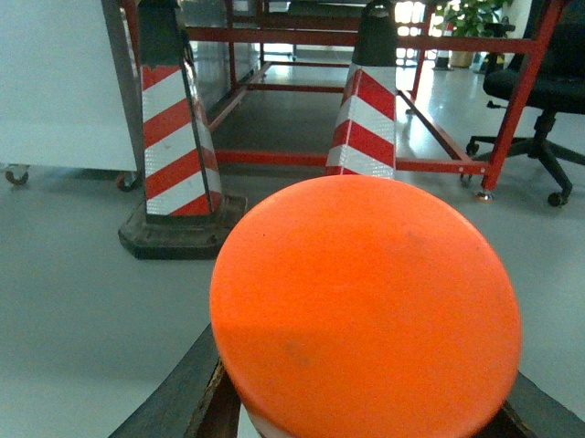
> Distance from camera: which is greater, the surface at column 172, row 207 or the surface at column 226, row 276?
a: the surface at column 226, row 276 b: the surface at column 172, row 207
b: the surface at column 172, row 207
> Tell me the distance from the viewpoint to the surface at column 386, row 317.
a: 0.156 meters b: 0.250 meters c: 0.097 meters d: 0.061 meters
d: 0.061 meters
> How far back from the lens is the surface at column 545, row 20?
a: 1.107 meters b: 0.655 meters
a: 1.107 meters
> Can you tell how far the surface at column 125, row 237 is from the camera?
a: 0.568 meters b: 1.057 meters
b: 1.057 meters
